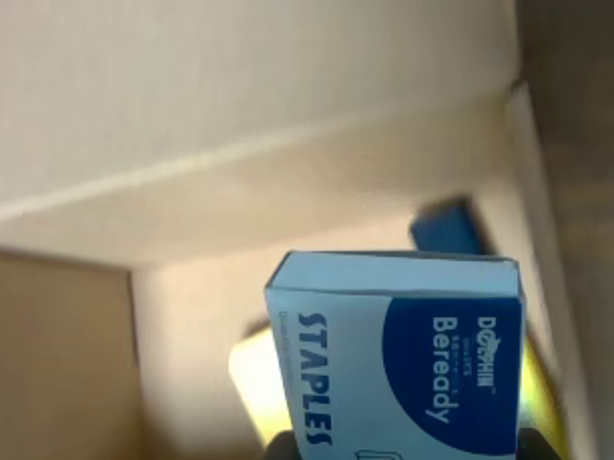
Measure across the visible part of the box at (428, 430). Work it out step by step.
Physical span ~ 2.6 cm
Edges: (295, 430), (516, 430)
Span in pixels = 516 - 295 = 221 px
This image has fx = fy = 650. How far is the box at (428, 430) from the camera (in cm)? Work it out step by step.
Distance = focal length * physical span / span in pixels = 650 * 2.6 / 221 = 7.6 cm
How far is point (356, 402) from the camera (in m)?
0.077
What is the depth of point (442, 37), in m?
0.167
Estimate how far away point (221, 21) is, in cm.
19.6
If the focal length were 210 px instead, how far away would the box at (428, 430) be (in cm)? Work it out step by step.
Distance = focal length * physical span / span in pixels = 210 * 2.6 / 221 = 2.5 cm
